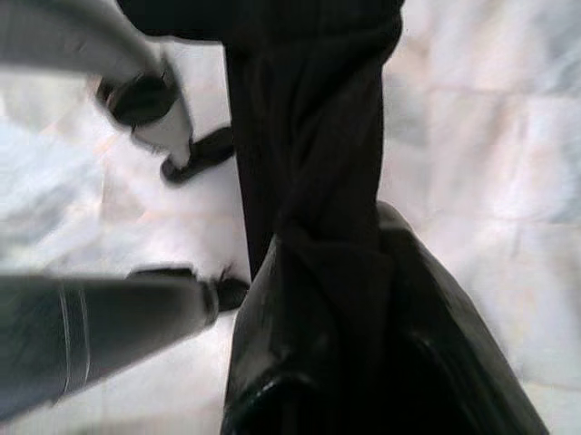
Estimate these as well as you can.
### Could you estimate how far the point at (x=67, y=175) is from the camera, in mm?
Looks like 799 millimetres.

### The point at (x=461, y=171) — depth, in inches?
30.5 inches from the camera.

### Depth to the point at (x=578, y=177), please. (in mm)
The depth is 767 millimetres.

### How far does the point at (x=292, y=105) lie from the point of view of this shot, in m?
Maybe 0.072 metres.

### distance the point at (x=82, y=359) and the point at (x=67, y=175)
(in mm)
Around 698 millimetres.

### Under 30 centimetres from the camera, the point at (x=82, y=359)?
Yes.

